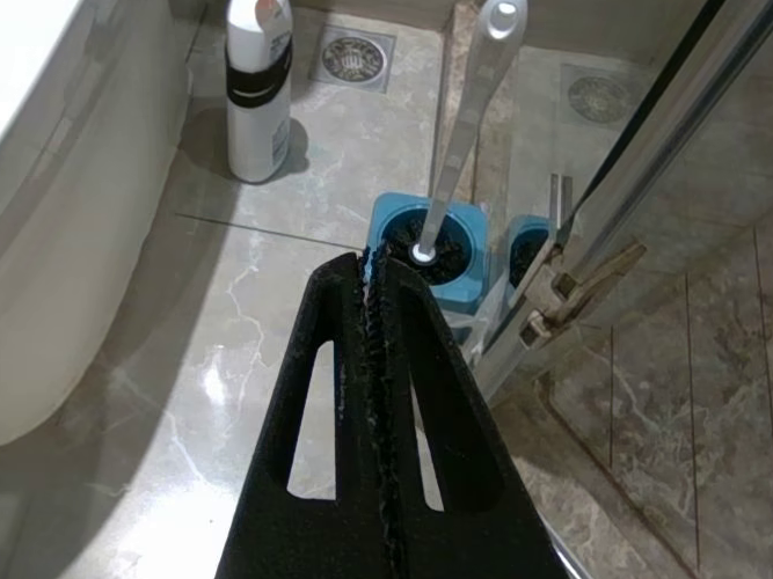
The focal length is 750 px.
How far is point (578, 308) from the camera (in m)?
0.461
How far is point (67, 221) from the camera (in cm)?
64.1
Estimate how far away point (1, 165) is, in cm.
40.2
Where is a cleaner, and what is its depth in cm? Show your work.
Position in the image: (256, 72)
Endpoints: (225, 69), (291, 69)
Span in pixels = 291 - 225 = 66 px
Physical span ≈ 6.4 cm
Depth = focal length × physical span / span in pixels = 750 × 6.4 / 66 = 72.7 cm
